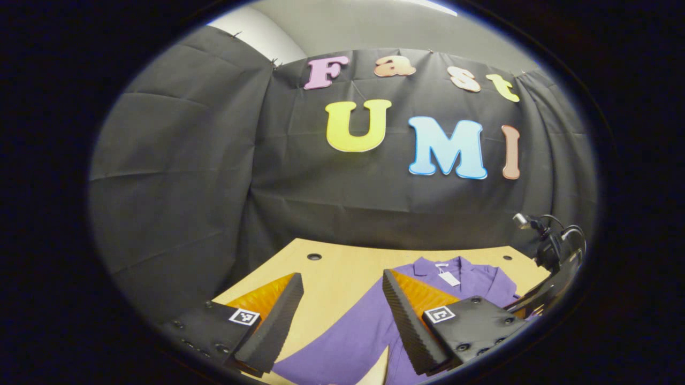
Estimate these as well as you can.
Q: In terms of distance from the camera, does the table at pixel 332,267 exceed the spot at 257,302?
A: yes
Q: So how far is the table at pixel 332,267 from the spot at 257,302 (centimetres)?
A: Roughly 48.2 cm.
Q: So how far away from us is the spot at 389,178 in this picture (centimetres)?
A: 77.5 cm from the camera.
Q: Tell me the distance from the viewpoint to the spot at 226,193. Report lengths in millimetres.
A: The camera is 842 mm from the spot at 226,193.
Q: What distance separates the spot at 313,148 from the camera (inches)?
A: It's 35.2 in away.
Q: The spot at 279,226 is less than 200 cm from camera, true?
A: yes
